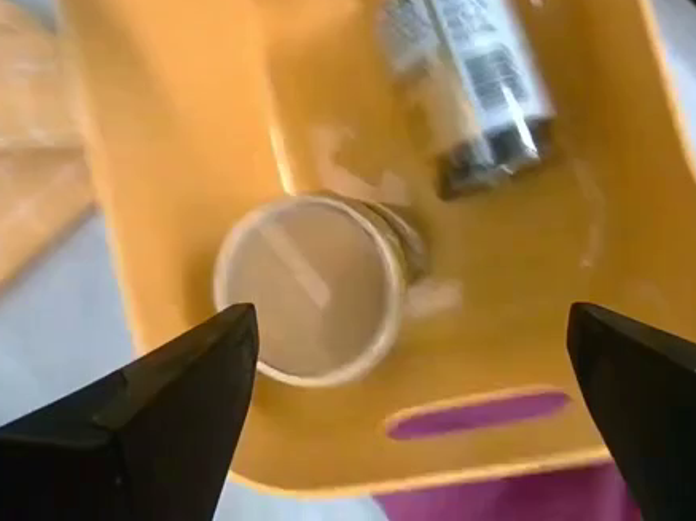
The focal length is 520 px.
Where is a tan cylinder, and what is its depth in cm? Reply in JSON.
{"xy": [314, 309], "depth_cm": 15.3}
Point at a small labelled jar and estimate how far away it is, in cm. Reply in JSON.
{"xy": [467, 56], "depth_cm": 19.0}
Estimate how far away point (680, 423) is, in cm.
7.3
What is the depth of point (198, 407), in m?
0.078
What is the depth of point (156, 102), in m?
0.201
